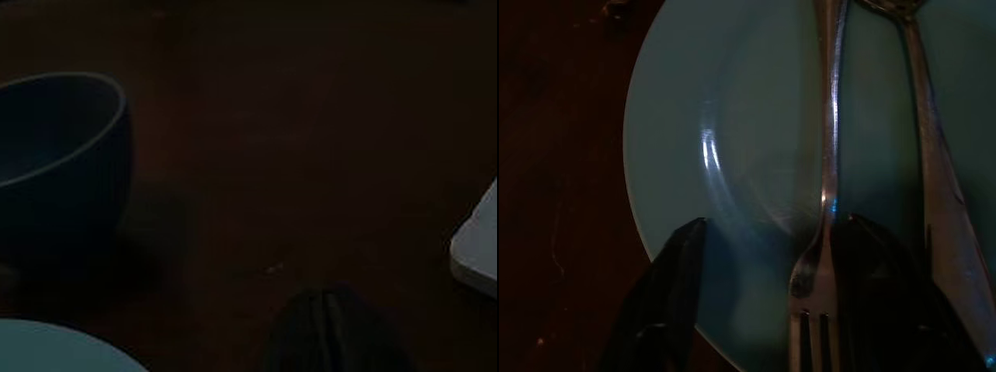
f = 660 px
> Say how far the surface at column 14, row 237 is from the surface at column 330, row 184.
The distance is about 14 cm.
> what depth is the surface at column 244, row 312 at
Its depth is about 25 cm.
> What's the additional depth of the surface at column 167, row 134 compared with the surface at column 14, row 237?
The surface at column 167, row 134 is 12 cm farther back.
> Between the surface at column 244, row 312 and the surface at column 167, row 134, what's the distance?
My estimate is 15 cm.
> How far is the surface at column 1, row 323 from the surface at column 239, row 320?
It's about 9 cm.
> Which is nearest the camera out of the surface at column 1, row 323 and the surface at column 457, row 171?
the surface at column 1, row 323
